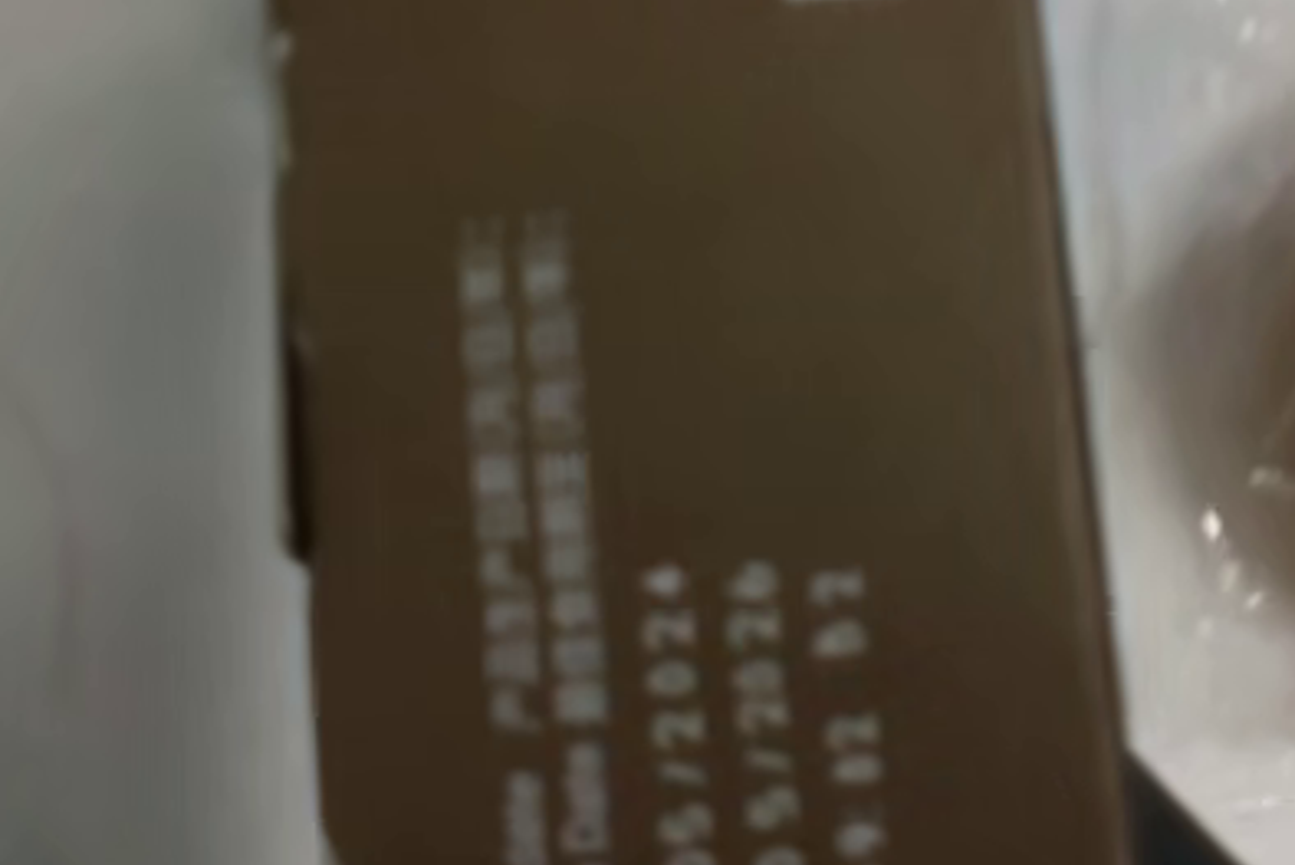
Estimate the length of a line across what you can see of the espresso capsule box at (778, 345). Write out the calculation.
Real size ≈ 3.1 cm
Opposite edges: (284, 359), (1073, 338)
Apparent size = √((1073 - 284)² + (359 - 338)²) = 789 px
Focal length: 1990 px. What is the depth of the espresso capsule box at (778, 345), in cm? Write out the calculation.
Depth = focal length × real size / apparent size = 1990 × 3.1 / 789 = 7.8 cm
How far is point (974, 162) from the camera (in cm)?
7.9
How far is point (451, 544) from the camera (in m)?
0.078
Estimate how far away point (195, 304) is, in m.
0.175
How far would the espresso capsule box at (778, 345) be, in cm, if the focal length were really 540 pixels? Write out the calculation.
Depth = focal length × real size / apparent size = 540 × 3.1 / 789 = 2.1 cm
